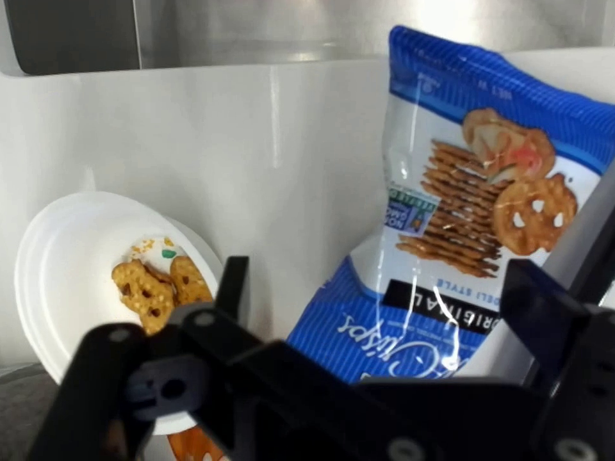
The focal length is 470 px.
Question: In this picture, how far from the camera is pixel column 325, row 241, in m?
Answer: The depth is 0.28 m.

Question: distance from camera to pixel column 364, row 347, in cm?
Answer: Roughly 20 cm from the viewpoint.

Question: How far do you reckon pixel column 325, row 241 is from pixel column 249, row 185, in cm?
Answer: 6 cm or so.

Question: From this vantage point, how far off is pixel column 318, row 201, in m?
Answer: 0.28 m, roughly.

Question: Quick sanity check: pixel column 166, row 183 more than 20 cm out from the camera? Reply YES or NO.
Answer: YES

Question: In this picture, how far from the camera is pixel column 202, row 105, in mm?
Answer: 285 mm or so.

